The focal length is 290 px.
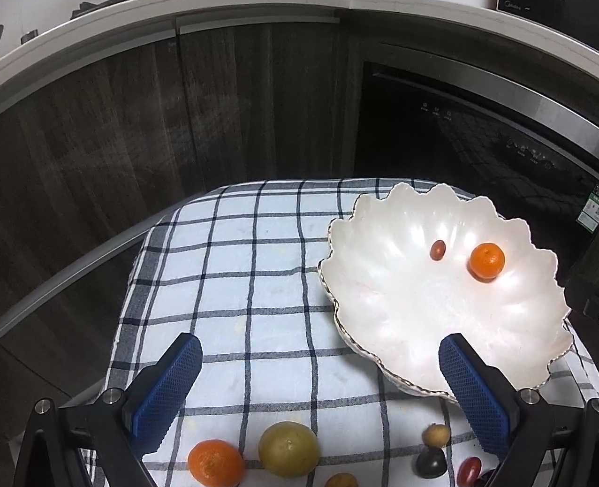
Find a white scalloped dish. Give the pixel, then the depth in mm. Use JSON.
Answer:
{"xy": [398, 310], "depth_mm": 290}

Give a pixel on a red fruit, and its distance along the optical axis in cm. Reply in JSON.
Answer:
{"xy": [469, 472], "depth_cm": 15.0}

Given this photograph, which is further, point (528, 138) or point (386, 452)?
point (528, 138)

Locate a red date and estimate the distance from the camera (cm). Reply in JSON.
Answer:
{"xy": [436, 250], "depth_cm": 33.3}

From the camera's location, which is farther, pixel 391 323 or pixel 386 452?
pixel 391 323

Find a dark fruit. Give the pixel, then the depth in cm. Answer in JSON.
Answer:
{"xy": [430, 463], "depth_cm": 15.9}

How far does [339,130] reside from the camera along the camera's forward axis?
0.710 m

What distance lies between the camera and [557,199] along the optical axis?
1.175ft

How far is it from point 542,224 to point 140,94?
74.3 cm

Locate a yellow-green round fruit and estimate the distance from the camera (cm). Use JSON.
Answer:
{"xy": [288, 449], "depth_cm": 16.5}

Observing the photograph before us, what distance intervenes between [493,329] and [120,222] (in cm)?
59.7

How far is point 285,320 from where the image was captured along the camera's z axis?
29.2 cm

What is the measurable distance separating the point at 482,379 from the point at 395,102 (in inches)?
24.57

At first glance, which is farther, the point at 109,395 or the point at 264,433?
the point at 264,433

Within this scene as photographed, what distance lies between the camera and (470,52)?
14.34 inches

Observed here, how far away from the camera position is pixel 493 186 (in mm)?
468

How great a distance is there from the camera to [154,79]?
0.363 metres

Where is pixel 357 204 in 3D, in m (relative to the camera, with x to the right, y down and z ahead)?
(0.067, -0.045, 0.329)

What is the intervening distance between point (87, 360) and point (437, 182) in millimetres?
933

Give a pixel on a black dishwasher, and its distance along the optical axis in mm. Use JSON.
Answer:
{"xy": [488, 145], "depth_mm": 435}

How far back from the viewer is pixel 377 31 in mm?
484

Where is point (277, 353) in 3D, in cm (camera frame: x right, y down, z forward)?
(-2.2, 10.7, 26.4)

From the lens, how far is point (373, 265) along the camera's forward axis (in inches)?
13.00
